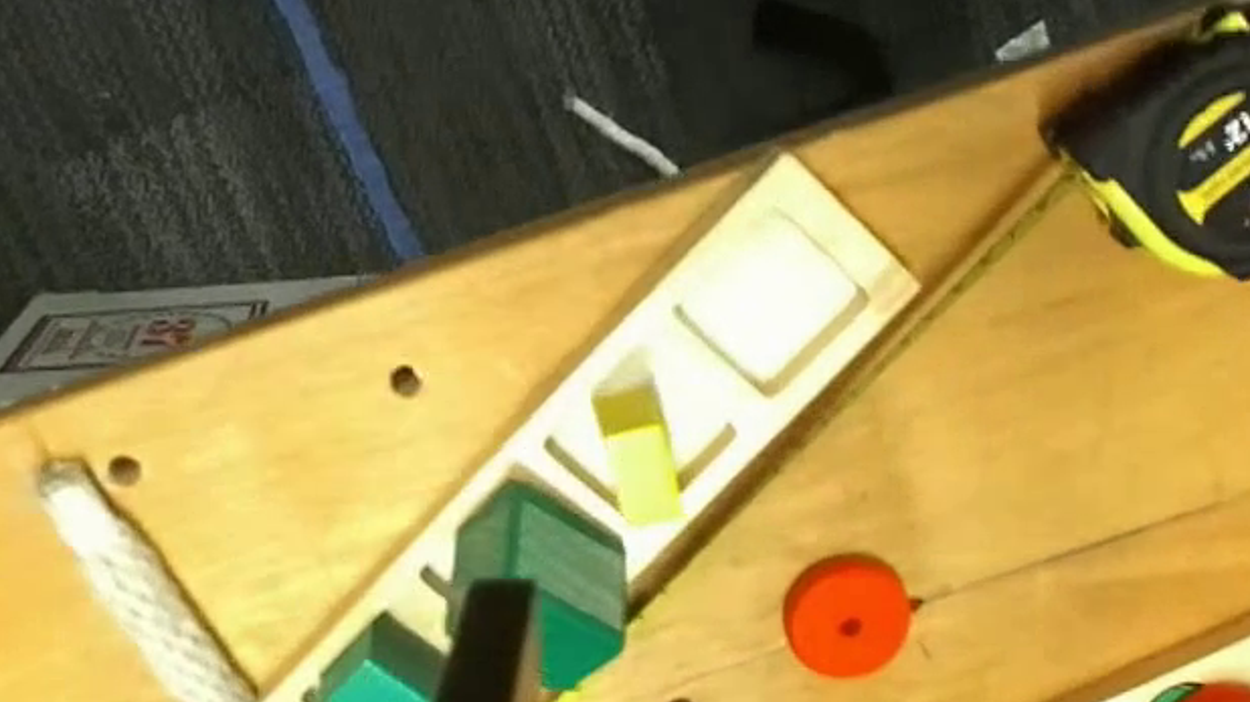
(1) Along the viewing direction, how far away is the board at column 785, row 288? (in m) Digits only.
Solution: 0.405
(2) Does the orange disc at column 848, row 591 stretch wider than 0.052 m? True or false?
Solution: false
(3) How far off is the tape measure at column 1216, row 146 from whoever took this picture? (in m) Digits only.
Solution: 0.371
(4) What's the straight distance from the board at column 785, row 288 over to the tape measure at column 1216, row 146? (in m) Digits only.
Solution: 0.115
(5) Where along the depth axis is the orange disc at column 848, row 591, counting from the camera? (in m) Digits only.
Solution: 0.436
